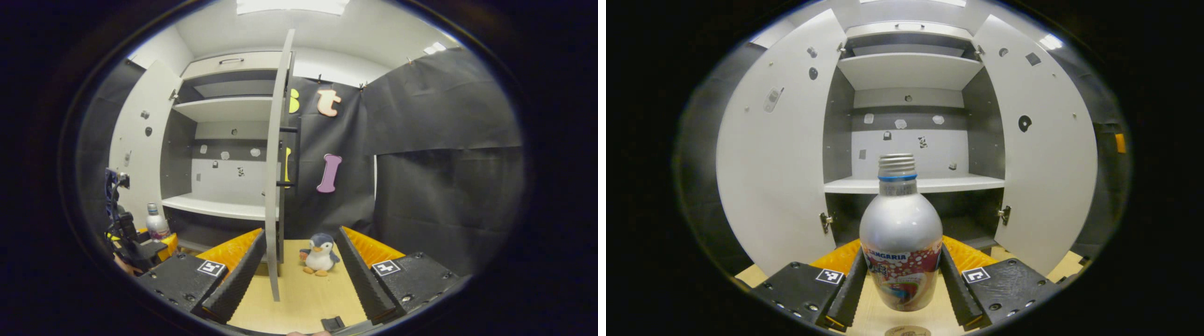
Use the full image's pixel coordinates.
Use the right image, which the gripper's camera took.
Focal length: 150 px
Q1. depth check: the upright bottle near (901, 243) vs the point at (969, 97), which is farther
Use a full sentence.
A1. Given the upright bottle near (901, 243) and the point at (969, 97), the farther one from the lens is the point at (969, 97).

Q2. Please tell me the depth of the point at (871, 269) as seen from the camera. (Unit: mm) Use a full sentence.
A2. Along the camera's viewing axis, the point at (871, 269) is 92 millimeters out.

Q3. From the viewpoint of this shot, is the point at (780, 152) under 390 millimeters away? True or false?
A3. True

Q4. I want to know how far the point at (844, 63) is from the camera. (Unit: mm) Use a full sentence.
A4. Looking through the camera, the point at (844, 63) is about 330 millimeters away.

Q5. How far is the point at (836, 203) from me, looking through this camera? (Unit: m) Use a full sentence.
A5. The point at (836, 203) appears at a camera distance of 0.373 meters.

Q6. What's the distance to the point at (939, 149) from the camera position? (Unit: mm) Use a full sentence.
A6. In camera coordinates, the point at (939, 149) has a depth of 574 millimeters.

